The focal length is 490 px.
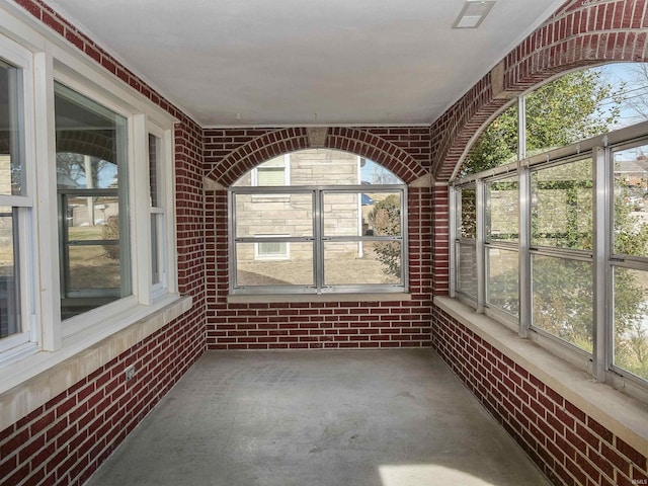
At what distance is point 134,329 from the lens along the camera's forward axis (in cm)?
354

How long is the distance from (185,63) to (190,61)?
0.07 metres

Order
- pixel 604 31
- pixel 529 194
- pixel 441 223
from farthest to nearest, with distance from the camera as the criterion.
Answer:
1. pixel 441 223
2. pixel 529 194
3. pixel 604 31

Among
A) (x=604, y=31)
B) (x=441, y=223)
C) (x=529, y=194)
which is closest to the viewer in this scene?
(x=604, y=31)

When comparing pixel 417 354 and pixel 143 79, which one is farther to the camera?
pixel 417 354

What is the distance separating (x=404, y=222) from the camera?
596 cm

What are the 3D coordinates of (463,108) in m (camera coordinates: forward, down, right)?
(4.48, -1.24, 1.28)

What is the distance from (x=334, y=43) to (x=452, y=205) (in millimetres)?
2875

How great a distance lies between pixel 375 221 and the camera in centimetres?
598

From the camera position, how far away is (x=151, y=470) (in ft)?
10.1

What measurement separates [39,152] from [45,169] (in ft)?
0.30

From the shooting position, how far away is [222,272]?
233 inches

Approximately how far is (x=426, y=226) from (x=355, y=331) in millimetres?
1537

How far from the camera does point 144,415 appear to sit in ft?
12.8

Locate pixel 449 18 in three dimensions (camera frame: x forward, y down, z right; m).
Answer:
(2.84, -1.31, 0.73)

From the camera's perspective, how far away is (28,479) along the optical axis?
7.86ft

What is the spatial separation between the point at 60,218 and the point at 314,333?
341cm

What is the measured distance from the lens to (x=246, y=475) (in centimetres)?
299

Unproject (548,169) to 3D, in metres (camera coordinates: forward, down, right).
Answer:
(3.29, -0.50, 1.52)

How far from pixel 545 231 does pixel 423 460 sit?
174 centimetres

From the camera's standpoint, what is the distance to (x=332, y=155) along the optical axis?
591cm

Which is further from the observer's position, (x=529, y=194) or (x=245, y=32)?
(x=529, y=194)

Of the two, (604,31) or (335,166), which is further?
(335,166)
